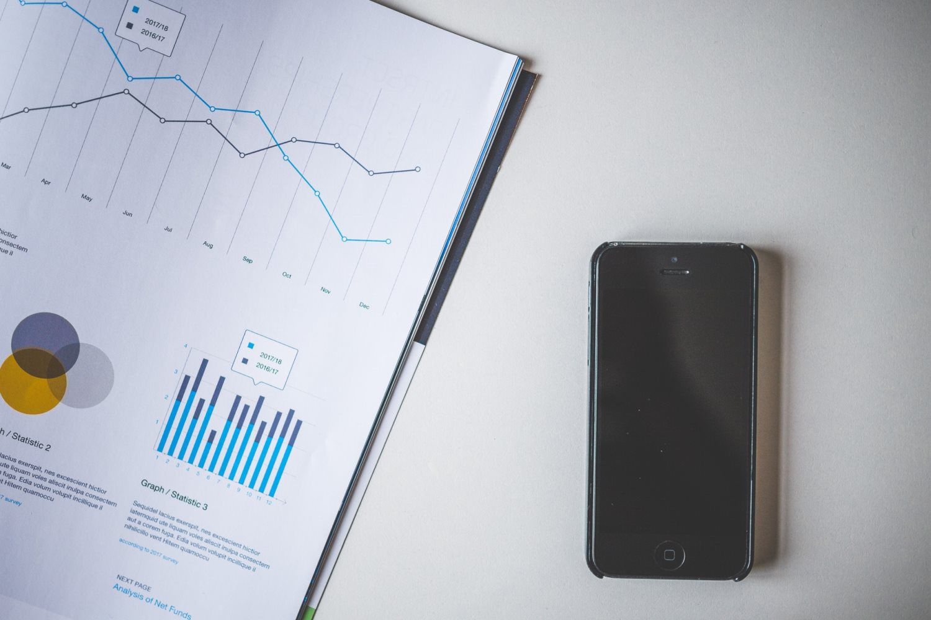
Judging by the image, how wide do you think the black smartphone at (670,410) is? In meters, please. Reply in plain English. -> My estimate is 0.061 m.
Measure the black smartphone at (670,410) for me, longest side. In meters, please. Reply in plain English. -> Roughly 0.123 m at its longest.
